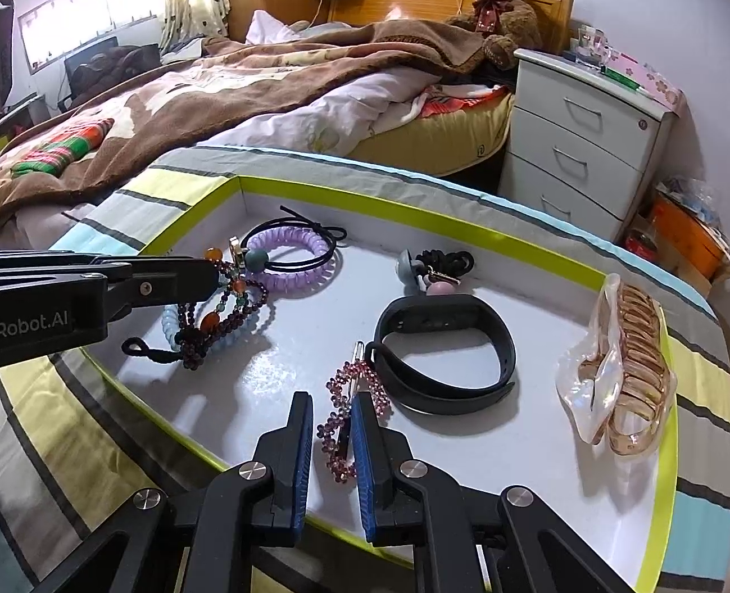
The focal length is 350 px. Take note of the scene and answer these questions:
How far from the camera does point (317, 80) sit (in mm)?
705

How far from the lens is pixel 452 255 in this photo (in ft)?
0.59

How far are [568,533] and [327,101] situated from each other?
65.2 cm

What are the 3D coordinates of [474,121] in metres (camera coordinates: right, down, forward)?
(0.286, -0.445, 0.772)

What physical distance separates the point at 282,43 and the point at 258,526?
1561mm

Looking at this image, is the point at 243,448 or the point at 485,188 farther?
the point at 485,188

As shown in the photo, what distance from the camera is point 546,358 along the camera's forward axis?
0.512 feet

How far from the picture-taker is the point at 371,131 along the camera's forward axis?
650 mm

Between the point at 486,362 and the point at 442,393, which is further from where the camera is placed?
the point at 486,362

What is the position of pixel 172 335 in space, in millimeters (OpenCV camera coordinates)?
(-95, 18, 152)

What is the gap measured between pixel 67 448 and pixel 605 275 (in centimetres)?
29.4

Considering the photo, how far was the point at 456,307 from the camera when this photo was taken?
0.509ft

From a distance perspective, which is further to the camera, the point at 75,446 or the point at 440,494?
the point at 75,446

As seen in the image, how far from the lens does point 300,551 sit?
0.328 ft

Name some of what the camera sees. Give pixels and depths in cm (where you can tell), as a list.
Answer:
- pink beaded hair clip [351, 389]
- green-rimmed tray [443, 220]: 17.9 cm
- dark beaded bracelet [218, 316]

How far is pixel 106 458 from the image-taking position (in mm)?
115

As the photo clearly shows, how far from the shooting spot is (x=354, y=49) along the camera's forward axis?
0.81m

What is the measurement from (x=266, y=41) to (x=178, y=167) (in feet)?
5.24
